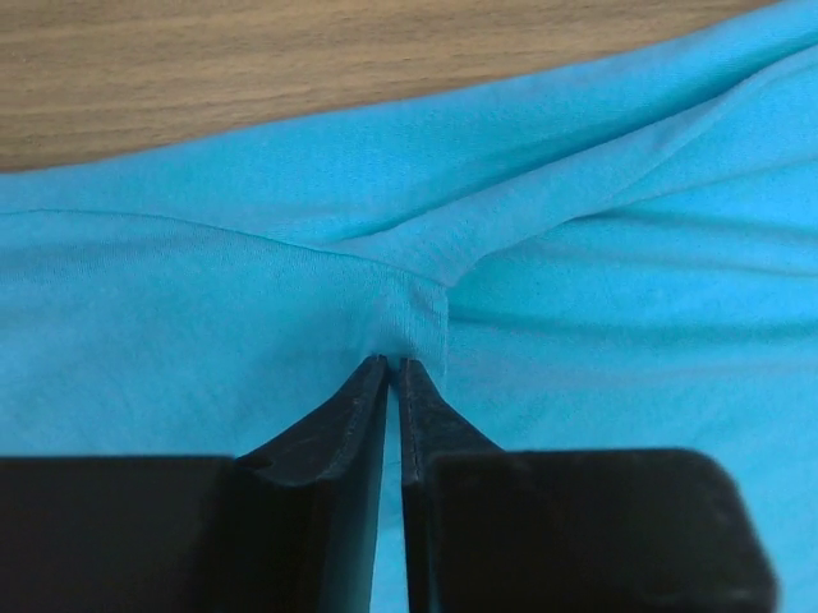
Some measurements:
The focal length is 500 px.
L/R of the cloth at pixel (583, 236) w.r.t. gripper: right
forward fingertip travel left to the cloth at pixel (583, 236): 35 mm
